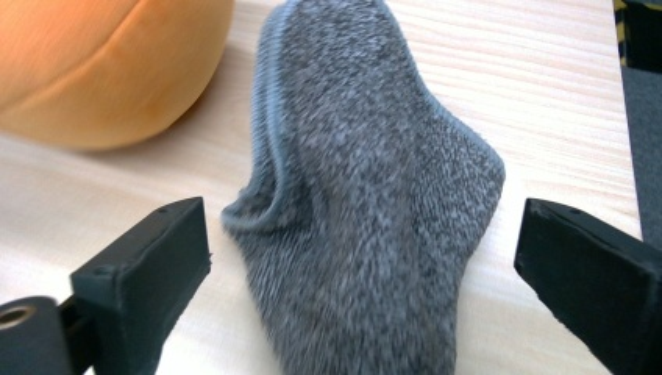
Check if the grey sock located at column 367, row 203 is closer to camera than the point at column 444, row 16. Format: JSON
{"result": true}
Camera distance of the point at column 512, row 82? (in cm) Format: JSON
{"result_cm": 21.3}
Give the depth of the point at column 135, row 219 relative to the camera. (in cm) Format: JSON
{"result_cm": 16.9}
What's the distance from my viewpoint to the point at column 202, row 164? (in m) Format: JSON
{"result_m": 0.184}
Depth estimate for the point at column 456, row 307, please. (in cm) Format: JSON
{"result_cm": 14.1}
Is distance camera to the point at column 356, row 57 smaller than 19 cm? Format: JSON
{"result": true}
